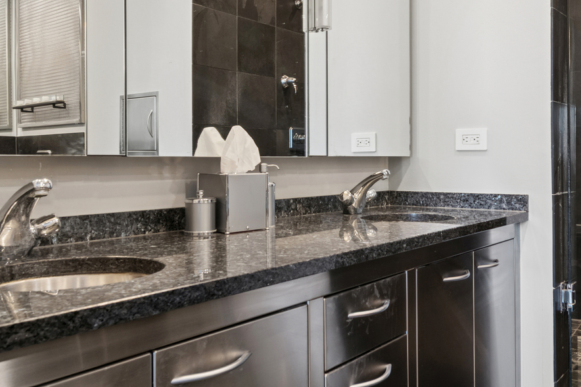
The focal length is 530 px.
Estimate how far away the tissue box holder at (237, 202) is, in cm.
137.1
